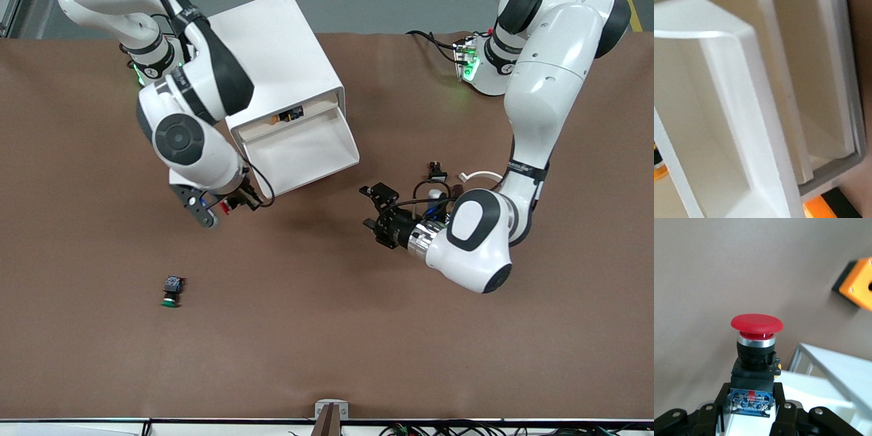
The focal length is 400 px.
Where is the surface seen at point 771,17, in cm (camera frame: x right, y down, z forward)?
(0.9, -8.9, 39.1)

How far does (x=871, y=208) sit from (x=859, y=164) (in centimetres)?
6.9

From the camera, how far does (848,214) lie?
2.001 ft

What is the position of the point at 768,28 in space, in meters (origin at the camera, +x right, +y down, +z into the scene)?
(0.006, -0.078, 0.394)

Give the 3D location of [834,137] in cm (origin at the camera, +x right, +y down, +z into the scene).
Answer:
(9.4, 3.8, 52.5)

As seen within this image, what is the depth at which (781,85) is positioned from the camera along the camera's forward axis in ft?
1.392

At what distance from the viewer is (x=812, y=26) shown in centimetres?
45.9

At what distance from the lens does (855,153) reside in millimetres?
510

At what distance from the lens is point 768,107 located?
26.1 centimetres

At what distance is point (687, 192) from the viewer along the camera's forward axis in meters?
0.423

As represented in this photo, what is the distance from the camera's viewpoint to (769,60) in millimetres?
423

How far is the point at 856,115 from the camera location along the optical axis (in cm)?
48.0

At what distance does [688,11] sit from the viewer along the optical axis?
30.7 cm
